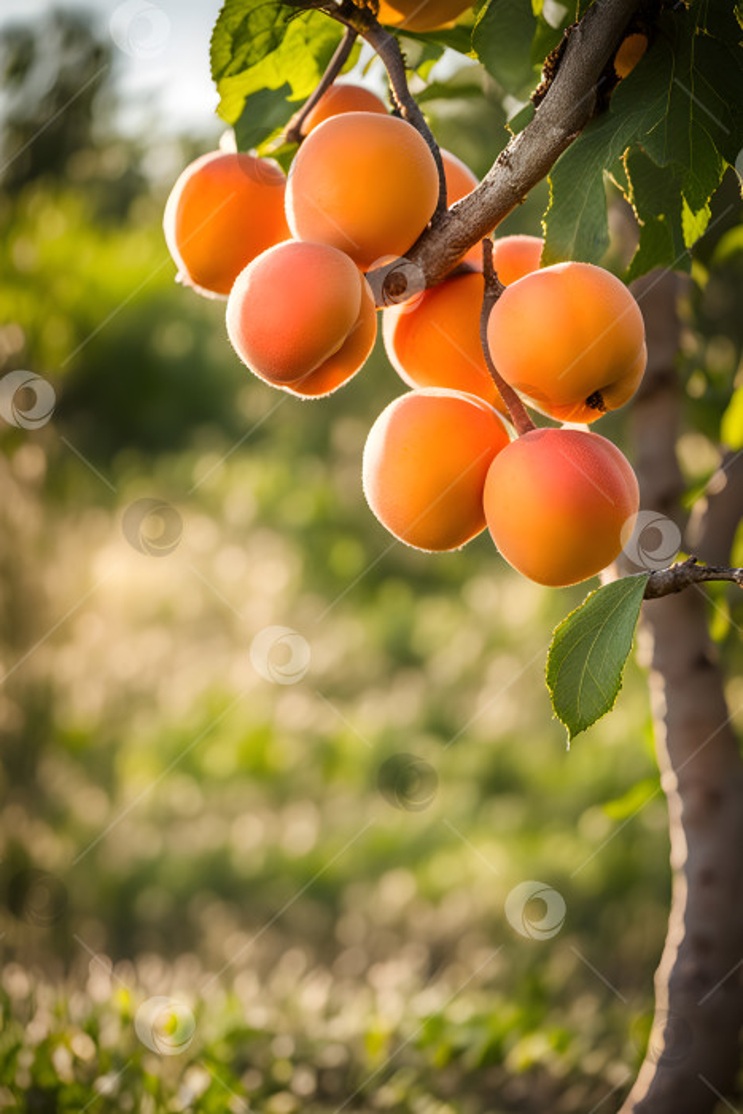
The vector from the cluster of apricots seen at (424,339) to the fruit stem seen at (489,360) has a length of 30mm.
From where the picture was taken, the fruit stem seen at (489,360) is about 453mm away.
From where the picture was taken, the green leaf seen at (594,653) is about 438mm away.
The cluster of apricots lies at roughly 475mm from the camera.
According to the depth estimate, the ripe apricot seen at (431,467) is 442mm from the camera.
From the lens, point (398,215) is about 441mm away.
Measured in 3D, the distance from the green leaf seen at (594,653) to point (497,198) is 130mm.
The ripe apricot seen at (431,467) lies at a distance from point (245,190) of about 118mm.
